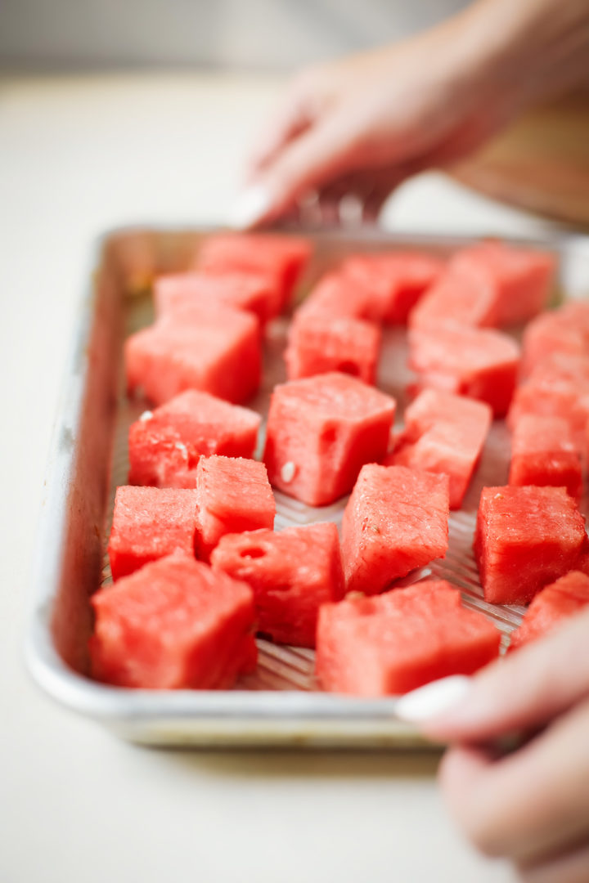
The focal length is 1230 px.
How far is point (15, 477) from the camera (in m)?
0.337
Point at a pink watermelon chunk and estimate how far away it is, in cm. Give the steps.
Location: (401, 640)
Edges: (318, 652), (495, 628)
Size in pixels = sqrt((495 - 318)^2 + (652 - 628)^2) = 179 px
True size: about 3.8 cm
Distance from the camera = focal length * true size / size in pixels = 1230 * 3.8 / 179 = 26.1 cm
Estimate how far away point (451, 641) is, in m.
0.260
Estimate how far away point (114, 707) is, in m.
0.240
